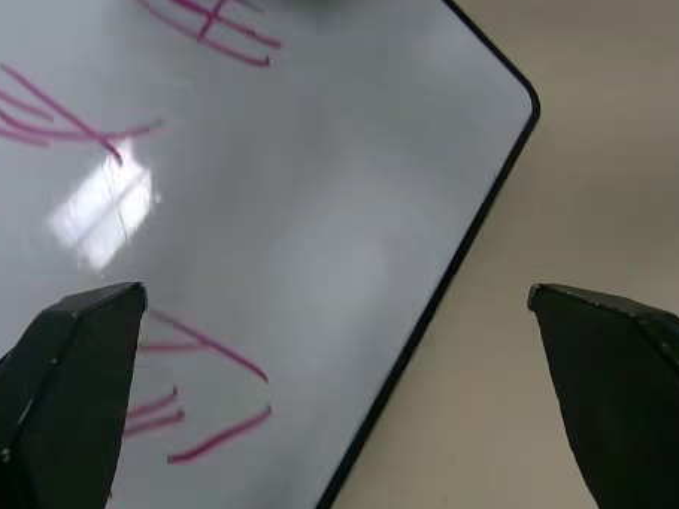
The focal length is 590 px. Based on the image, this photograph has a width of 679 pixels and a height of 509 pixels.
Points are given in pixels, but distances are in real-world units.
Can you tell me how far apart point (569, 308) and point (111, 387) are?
0.07 metres

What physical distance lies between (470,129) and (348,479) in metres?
0.14

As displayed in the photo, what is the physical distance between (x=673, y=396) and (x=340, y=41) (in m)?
0.18

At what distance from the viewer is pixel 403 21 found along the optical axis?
0.785ft

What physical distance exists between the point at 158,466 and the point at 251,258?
6.5 cm

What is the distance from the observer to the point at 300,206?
19.4cm

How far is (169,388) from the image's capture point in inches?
6.21

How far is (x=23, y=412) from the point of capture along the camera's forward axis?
60 millimetres

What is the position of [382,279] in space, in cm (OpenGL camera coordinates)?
(1.4, -0.9, -20.2)

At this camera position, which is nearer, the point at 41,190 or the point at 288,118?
the point at 41,190

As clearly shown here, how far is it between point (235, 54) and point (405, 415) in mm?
132

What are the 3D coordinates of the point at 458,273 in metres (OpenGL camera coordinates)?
(0.043, -0.007, -0.220)

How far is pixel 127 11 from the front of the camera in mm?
182

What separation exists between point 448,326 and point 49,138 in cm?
14.1

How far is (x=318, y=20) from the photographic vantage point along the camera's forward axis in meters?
0.22

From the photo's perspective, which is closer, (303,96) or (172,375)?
(172,375)

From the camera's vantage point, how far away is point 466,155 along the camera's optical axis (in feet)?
0.78

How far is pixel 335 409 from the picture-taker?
180 mm

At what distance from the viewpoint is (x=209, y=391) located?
0.16 metres

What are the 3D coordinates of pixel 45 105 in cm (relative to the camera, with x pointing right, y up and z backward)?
(-8.4, 4.3, -16.1)
